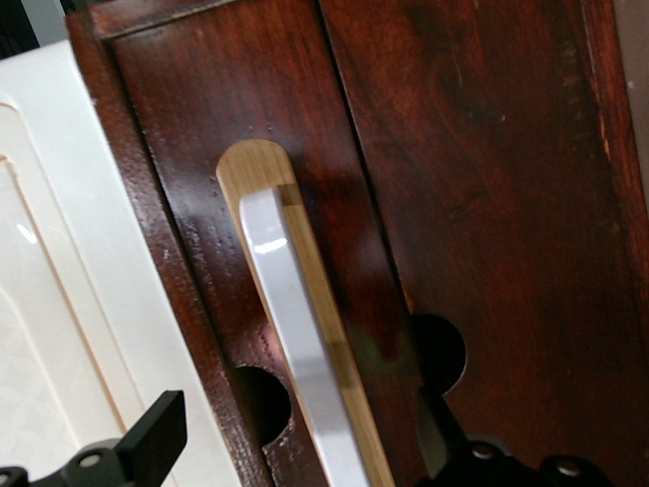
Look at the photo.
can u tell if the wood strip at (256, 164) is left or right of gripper left
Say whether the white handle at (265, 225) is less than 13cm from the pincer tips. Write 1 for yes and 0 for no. 1
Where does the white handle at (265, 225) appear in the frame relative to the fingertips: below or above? above
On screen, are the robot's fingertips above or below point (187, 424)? above
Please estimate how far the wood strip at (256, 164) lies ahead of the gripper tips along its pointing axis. 6mm
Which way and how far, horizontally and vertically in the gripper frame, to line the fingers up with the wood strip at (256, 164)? left: 16mm, up: 86mm
